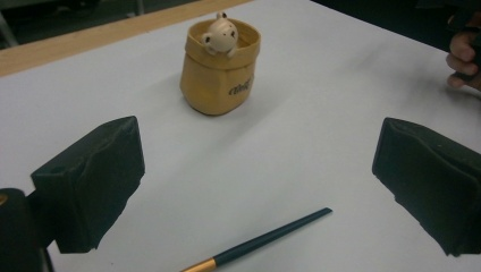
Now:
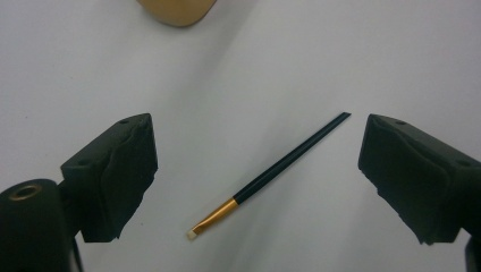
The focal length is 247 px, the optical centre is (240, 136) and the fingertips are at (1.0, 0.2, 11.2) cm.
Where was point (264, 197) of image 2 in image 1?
[244, 266]
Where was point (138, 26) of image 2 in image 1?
[175, 106]
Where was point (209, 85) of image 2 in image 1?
[217, 159]
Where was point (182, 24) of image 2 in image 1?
[209, 113]
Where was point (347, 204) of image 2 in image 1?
out of view
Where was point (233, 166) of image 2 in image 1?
[220, 228]
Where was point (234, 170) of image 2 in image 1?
[220, 232]
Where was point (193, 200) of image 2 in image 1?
[173, 251]
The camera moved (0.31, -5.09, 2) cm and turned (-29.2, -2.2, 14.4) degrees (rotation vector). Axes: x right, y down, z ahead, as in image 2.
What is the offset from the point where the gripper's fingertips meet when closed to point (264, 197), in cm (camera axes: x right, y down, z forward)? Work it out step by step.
Same point in image 1: (244, 266)
Lens distortion: small
With the camera's turn undone = (244, 266) rotated by (29.2, 2.2, -14.4) degrees = (266, 126)
Disparity in y = 126 - 197 = -71 px
Pixels from centre = 126 - 136 = -10 px
Depth = (focal length * move down - pixels from centre * move ahead) / disparity = (247 * (-5.09) - (-10) * 2) / (-71) = (-1257.23 - (-20)) / (-71) = -1237.23 / (-71) = 17.4 cm
Right of the camera = (x - centre x) * depth / focal length = (264 - 240) * 17.4 / 247 = 1.7 cm
Down from the camera = (y - centre y) * depth / focal length = (197 - 136) * 17.4 / 247 = 4.3 cm
Offset = (right, down, depth) - fingertips = (1.7, 4.3, 17.4) - (1.0, 0.2, 11.2) = (0.7, 4.1, 6.2) cm
If I closed now, would that point be between the fingertips? no
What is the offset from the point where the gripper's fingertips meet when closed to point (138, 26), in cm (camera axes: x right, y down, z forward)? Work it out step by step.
Same point in image 1: (175, 106)
Lens distortion: small
With the camera's turn undone = (175, 106) rotated by (29.2, 2.2, -14.4) degrees = (149, -20)
Disparity in y = -20 - 26 = -46 px
Pixels from centre = -20 - 136 = -156 px
Depth = (focal length * move down - pixels from centre * move ahead) / disparity = (247 * (-5.09) - (-156) * 2) / (-46) = (-1257.23 - (-312)) / (-46) = -945.23 / (-46) = 20.5 cm
Right of the camera = (x - centre x) * depth / focal length = (138 - 240) * 20.5 / 247 = -8.5 cm
Down from the camera = (y - centre y) * depth / focal length = (26 - 136) * 20.5 / 247 = -9.1 cm
Offset = (right, down, depth) - fingertips = (-8.5, -9.1, 20.5) - (1.0, 0.2, 11.2) = (-9.5, -9.3, 9.3) cm
If I closed now, would that point be between the fingertips? no
